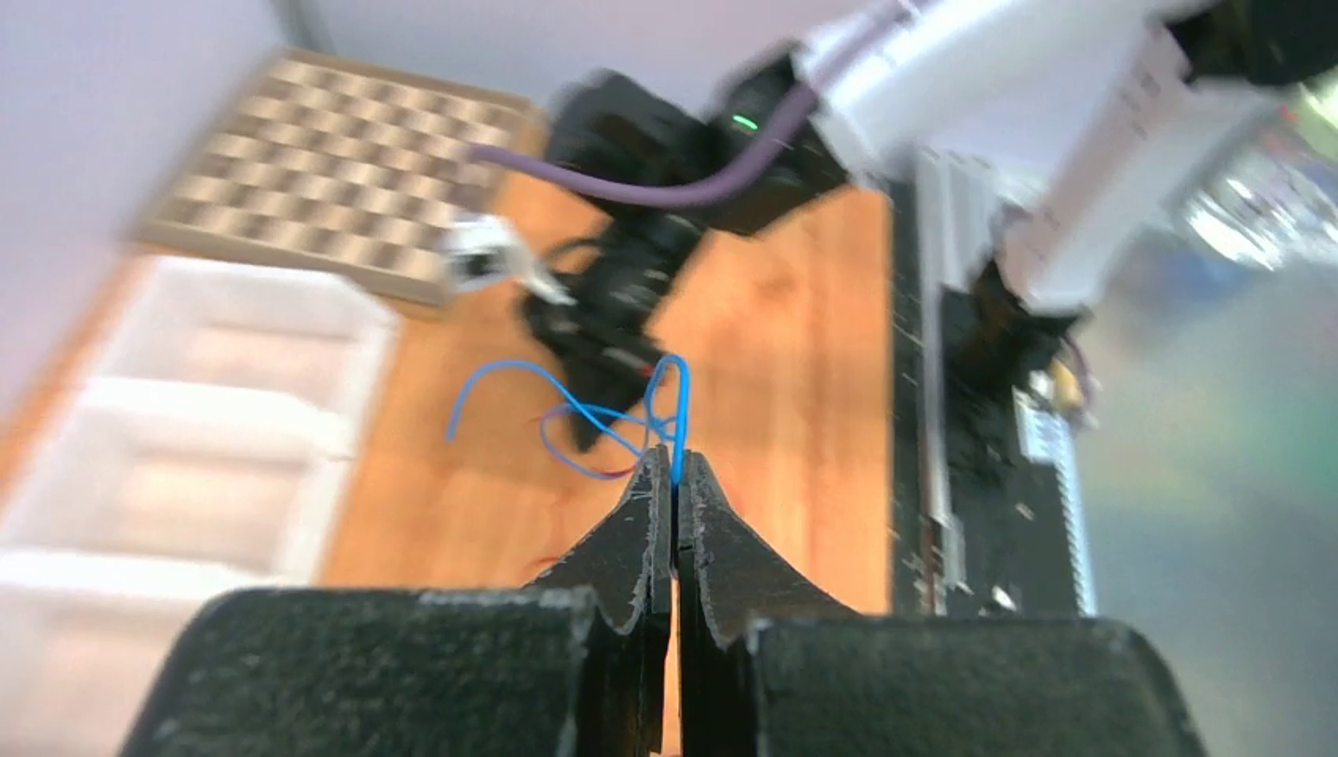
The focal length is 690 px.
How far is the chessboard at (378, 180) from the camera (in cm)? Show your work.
Actual size: about 29.3 cm
Edges: (202, 141), (491, 205)
Size in pixels = sqrt((491 - 202)^2 + (205 - 141)^2) = 296 px
Depth = focal length * actual size / size in pixels = 690 * 29.3 / 296 = 68.3 cm
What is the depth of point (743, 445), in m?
0.589
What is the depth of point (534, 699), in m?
0.031
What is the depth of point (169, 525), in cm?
50.0
